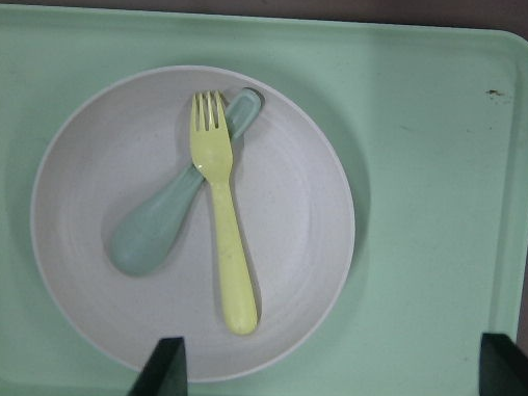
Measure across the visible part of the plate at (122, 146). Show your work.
Physical span ≈ 19.8 cm
Edge pixels: (34, 187), (350, 256)
Span in pixels = √((350 − 34)² + (256 − 187)²) = 323 px
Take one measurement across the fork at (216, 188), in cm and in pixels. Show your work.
Physical span ≈ 15.9 cm
Edge pixels: (201, 93), (241, 333)
Span in pixels = √((241 − 201)² + (333 − 93)²) = 243 px
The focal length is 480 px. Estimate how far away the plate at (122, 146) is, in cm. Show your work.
Depth = focal length × physical span ÷ span in pixels = 480 × 19.8 ÷ 323 = 29.4 cm
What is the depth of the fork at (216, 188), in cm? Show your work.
Depth = focal length × physical span ÷ span in pixels = 480 × 15.9 ÷ 243 = 31.4 cm
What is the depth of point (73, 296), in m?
0.314
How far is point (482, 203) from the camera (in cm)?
31.9
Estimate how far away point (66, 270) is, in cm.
31.4
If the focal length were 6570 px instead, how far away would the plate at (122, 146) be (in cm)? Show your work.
Depth = focal length × physical span ÷ span in pixels = 6570 × 19.8 ÷ 323 = 402.7 cm
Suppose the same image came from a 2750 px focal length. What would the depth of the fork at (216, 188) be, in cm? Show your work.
Depth = focal length × physical span ÷ span in pixels = 2750 × 15.9 ÷ 243 = 179.9 cm
